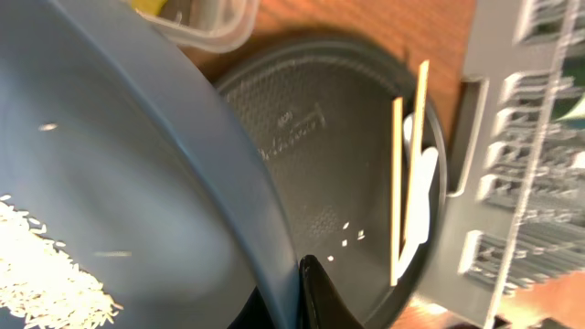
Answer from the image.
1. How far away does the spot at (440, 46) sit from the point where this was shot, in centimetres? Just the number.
35.8
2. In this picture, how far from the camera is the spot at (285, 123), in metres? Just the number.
0.266
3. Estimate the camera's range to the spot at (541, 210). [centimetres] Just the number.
55.2
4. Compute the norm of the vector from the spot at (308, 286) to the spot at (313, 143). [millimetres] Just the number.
222
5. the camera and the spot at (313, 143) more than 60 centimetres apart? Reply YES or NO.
NO
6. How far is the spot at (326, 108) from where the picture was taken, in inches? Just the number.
11.3
